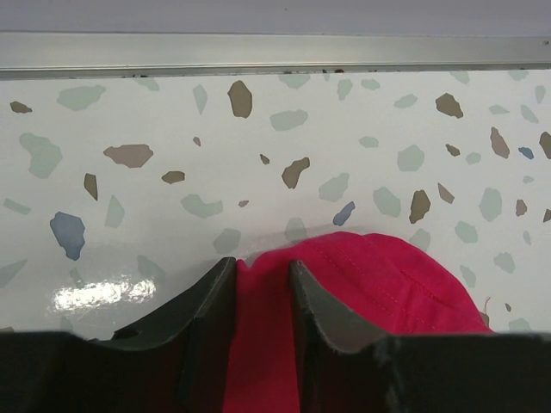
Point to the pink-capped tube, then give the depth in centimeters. This image doesn't seem to have a pink-capped tube in it.
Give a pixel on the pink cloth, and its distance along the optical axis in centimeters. <387, 285>, 16.0 centimetres
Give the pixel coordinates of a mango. The camera can't see the mango from here.
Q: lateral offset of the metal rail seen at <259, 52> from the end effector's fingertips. 0.3 centimetres to the left.
